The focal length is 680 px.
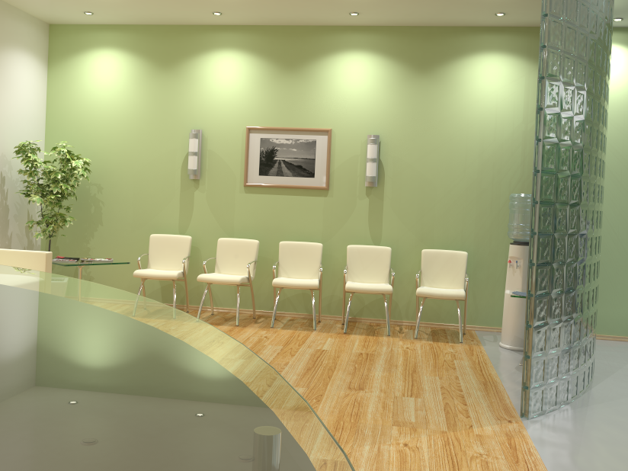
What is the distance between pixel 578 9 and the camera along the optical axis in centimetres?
453

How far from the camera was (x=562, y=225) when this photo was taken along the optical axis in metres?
4.57

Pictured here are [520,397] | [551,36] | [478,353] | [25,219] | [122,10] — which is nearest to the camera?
[551,36]

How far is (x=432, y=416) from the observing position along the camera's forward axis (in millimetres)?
4381

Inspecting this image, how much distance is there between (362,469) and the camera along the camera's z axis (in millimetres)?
3452

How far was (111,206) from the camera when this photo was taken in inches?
318

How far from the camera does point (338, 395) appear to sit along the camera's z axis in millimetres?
4735

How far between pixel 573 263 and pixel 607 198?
116 inches

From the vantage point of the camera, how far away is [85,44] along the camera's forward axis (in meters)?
8.04

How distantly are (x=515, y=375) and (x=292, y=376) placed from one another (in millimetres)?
1850

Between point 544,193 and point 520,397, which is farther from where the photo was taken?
point 520,397

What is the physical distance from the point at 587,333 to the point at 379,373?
1598mm

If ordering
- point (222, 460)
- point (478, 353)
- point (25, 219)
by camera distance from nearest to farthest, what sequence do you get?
1. point (222, 460)
2. point (478, 353)
3. point (25, 219)

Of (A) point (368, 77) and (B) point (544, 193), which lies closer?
(B) point (544, 193)

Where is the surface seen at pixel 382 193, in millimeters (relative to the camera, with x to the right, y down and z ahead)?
(777, -478, 7618)

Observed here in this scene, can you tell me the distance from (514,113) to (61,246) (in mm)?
5521

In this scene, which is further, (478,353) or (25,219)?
(25,219)

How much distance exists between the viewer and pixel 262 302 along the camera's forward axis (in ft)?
25.8

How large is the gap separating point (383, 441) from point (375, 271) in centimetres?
367

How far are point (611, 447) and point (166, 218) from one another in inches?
216

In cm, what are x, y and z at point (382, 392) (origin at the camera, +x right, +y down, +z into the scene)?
(49, 112, 487)

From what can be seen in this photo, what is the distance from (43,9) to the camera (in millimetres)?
7443

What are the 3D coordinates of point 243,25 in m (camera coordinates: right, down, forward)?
(-0.82, -2.44, 7.76)
